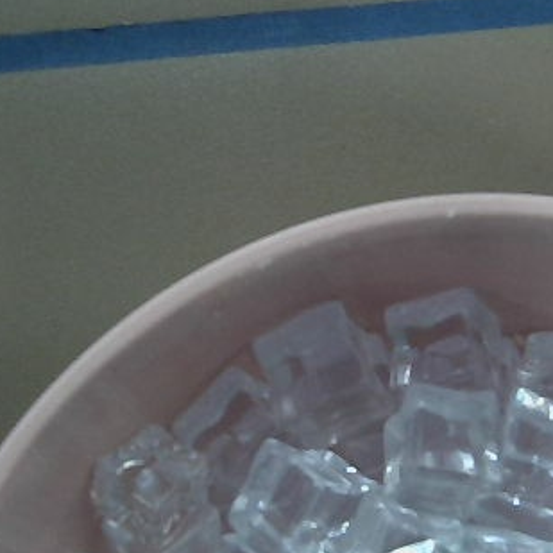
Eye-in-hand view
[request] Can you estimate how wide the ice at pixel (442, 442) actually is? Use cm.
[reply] I'd estimate 2.4 centimeters.
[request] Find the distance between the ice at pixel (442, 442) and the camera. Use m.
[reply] The camera is 0.180 meters from the ice at pixel (442, 442).
